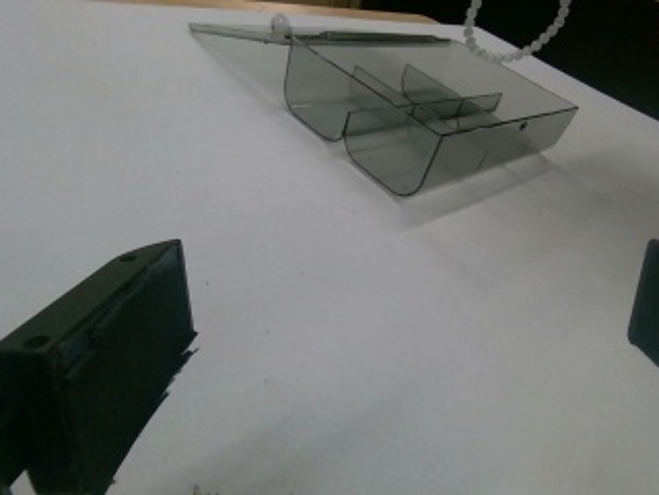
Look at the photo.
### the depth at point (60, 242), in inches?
6.7

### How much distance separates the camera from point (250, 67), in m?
0.338

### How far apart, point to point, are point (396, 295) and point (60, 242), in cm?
13.1

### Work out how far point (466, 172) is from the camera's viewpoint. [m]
0.264

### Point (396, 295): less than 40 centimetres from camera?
yes

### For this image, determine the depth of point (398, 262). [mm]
208

